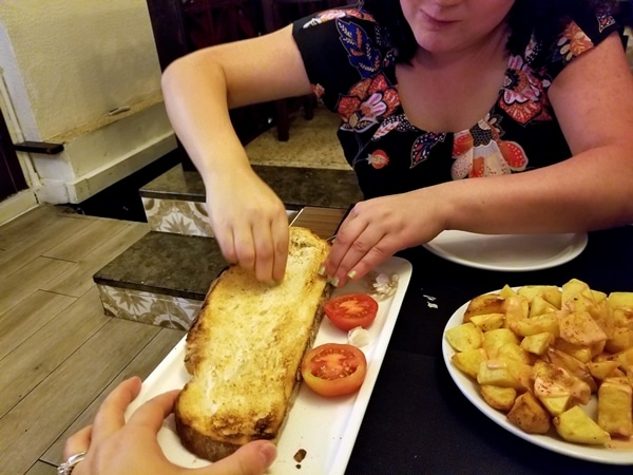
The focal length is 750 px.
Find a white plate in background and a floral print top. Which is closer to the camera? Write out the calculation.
White plate in background: pixel (506, 250), depth ≈ 90.7 cm
Floral print top: pixel (420, 151), depth ≈ 108.4 cm
Comparison: 90.7 < 108.4
Closer: white plate in background
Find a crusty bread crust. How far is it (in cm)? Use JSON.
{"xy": [250, 352], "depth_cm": 80.3}
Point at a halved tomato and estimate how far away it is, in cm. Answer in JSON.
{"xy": [334, 369], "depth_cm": 75.2}
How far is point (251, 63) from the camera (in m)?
1.117
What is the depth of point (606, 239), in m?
0.928
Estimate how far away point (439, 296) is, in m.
0.852
